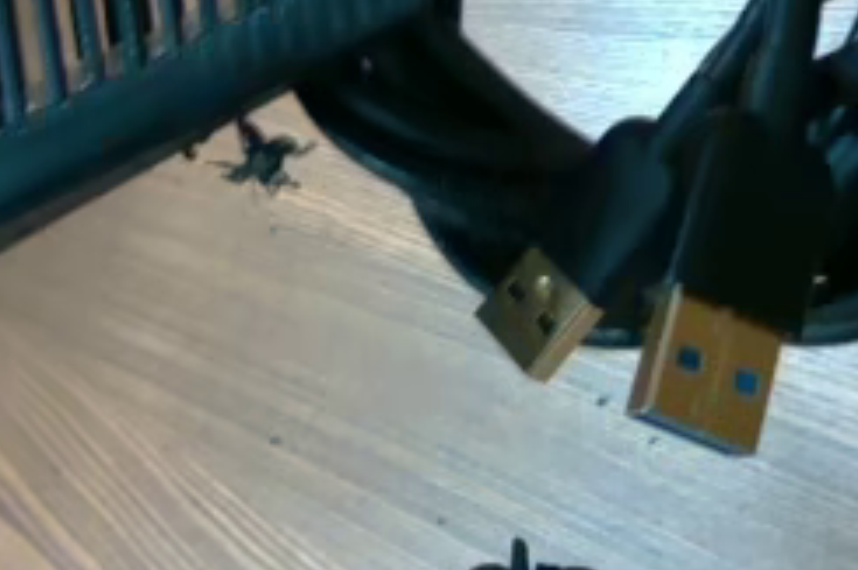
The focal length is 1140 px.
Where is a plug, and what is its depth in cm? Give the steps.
Pixel: (754, 208)
Edges: (693, 438), (778, 134)
Size in pixels = √((778 - 693)² + (438 - 134)²) = 316 px
Physical size ≈ 3.4 cm
Distance from the camera = focal length · physical size / size in pixels = 1140 · 3.4 / 316 = 12.3 cm
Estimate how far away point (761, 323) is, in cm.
12.1
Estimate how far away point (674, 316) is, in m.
0.118
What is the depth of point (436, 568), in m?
0.405
